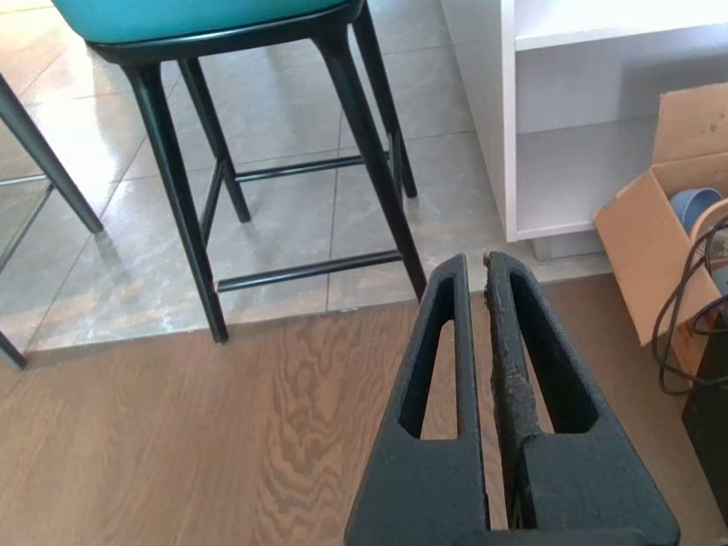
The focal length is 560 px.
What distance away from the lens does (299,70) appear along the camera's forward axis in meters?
1.95

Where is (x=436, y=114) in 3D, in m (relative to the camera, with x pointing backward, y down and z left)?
(-1.561, -0.440, -0.207)

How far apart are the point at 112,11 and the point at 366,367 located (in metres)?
0.62

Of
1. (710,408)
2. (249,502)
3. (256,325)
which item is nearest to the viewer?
(710,408)

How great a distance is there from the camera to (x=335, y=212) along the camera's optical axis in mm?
1320

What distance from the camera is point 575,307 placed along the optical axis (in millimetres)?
971

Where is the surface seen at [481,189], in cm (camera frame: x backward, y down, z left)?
(-127.8, -19.2, -27.3)

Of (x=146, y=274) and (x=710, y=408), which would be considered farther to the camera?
(x=146, y=274)

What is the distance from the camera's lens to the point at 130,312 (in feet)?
3.97

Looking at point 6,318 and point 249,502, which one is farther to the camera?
point 6,318

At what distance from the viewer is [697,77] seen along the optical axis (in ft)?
3.59

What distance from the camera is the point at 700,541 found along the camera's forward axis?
2.158ft

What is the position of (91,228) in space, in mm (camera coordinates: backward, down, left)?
(-1440, -105, 645)

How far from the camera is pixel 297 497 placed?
2.735 feet

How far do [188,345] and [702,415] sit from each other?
0.88 m

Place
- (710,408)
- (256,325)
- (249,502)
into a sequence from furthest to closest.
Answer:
(256,325) > (249,502) > (710,408)

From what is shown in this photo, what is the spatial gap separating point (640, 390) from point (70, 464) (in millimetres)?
923

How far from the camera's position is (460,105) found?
62.10 inches

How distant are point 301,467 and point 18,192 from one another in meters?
1.27

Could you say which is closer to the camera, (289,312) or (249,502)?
(249,502)

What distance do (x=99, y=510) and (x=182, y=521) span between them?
0.461 ft

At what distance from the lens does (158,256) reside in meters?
1.33

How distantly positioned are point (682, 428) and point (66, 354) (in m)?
1.11
